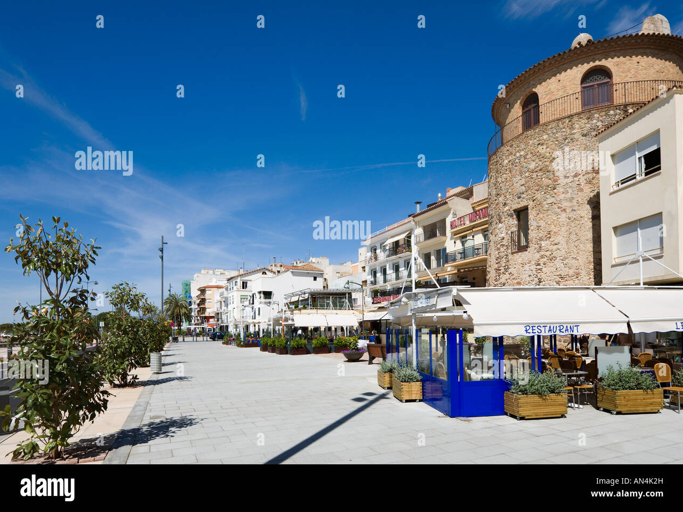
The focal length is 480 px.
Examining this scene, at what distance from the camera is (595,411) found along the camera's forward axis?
1036 cm

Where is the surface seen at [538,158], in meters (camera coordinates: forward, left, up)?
(23.46, -9.58, 4.74)

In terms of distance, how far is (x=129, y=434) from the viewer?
9.15 meters

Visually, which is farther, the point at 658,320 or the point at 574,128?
the point at 574,128

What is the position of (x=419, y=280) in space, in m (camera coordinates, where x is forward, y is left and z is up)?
(46.65, -7.58, -2.42)

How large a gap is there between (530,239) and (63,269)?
21426 mm

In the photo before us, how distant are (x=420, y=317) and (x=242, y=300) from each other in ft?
221

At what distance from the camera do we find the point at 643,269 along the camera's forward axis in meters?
17.7

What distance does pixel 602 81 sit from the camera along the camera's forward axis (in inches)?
898

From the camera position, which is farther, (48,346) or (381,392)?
(381,392)

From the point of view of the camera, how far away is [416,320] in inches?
507

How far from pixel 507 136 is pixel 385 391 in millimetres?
18385

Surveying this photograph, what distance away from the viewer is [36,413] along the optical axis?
6.56 m

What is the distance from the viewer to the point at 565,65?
23.8m

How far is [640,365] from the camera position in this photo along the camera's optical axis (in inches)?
464

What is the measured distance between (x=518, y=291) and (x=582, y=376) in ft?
9.40

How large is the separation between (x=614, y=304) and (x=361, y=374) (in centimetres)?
1046

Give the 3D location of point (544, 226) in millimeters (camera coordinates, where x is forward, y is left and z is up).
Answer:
(23057, -9726, 1394)

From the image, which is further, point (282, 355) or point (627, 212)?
point (282, 355)

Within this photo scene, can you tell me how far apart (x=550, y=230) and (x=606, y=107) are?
5970 millimetres

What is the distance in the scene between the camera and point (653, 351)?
16.4 meters
